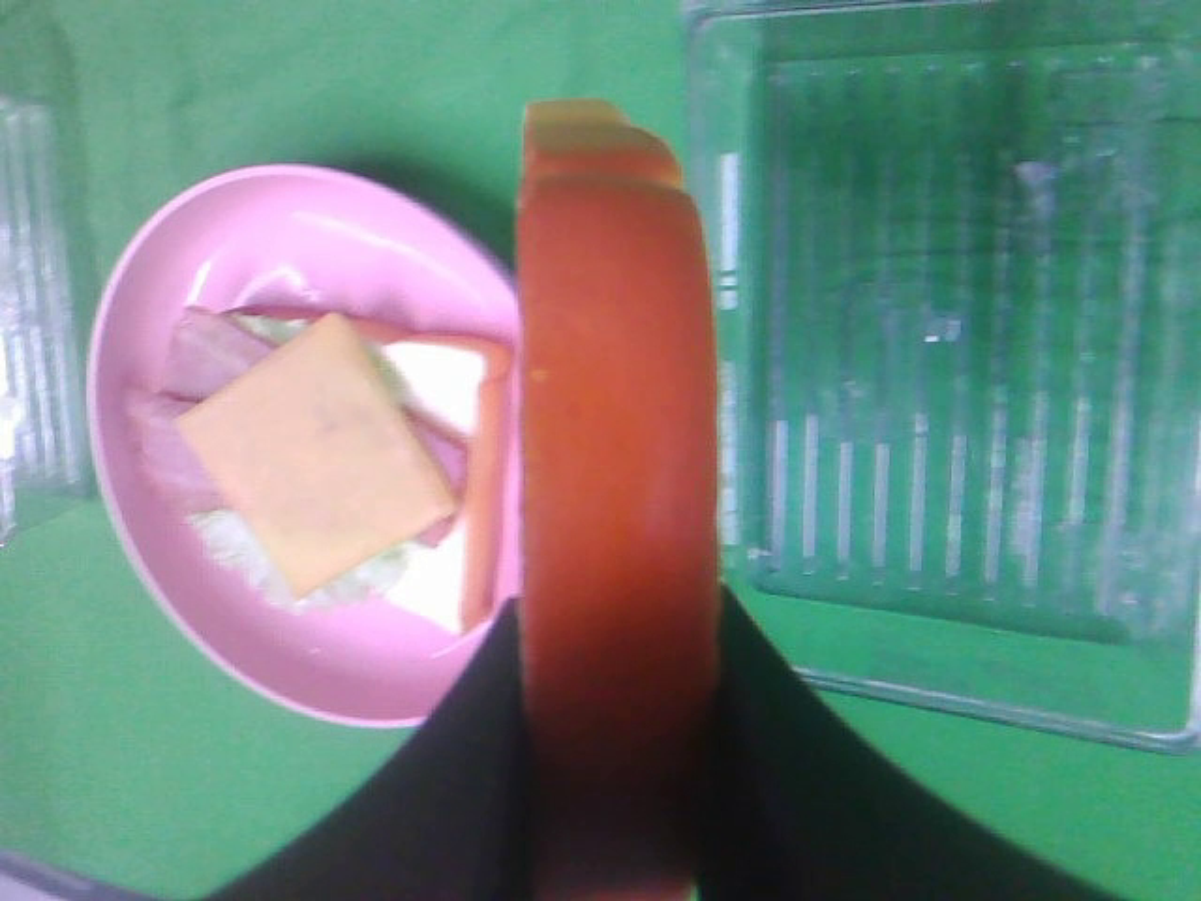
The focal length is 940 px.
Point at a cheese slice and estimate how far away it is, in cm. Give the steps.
Location: (306, 445)
Edge pixels: (257, 365), (380, 550)
Apparent size = √((380 - 257)² + (550 - 365)²) = 222 px
Physical size ≈ 7.9 cm
Depth = focal length × physical size / apparent size = 940 × 7.9 / 222 = 33.5 cm
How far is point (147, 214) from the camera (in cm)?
38.1
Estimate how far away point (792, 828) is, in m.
0.068
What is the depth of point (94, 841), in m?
0.466
